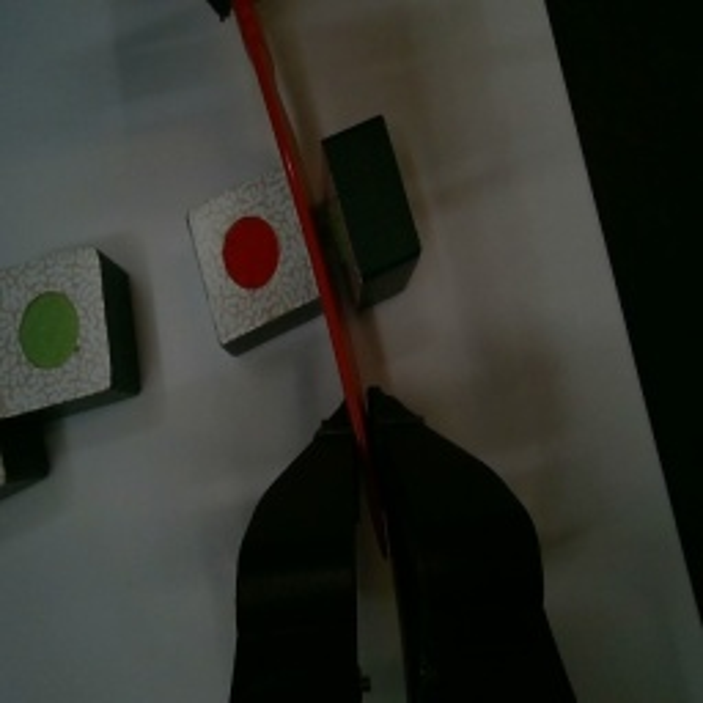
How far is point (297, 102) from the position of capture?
0.516 ft

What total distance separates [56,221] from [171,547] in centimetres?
9.6

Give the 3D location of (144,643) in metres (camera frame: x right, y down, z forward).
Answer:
(-0.069, 0.072, 0.139)

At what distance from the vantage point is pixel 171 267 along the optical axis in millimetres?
149

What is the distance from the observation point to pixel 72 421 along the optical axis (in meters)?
0.145

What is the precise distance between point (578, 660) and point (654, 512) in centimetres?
4.5

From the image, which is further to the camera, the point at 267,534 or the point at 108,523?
the point at 108,523

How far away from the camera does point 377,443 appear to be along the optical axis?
11.4 centimetres

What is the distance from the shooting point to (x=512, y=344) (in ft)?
0.482

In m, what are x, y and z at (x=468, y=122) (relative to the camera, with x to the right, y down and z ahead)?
(0.042, -0.064, 0.155)

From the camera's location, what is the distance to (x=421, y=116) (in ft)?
0.511

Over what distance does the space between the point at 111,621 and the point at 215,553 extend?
0.126 feet

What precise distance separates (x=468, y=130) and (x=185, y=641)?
0.166 m

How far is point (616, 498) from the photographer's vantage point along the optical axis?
142 mm

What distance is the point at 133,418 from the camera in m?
0.144

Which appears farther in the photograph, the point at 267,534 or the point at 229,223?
the point at 229,223

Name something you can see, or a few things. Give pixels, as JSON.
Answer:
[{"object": "dark green sushi block", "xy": [374, 199]}]

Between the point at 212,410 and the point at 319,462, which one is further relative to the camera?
the point at 212,410
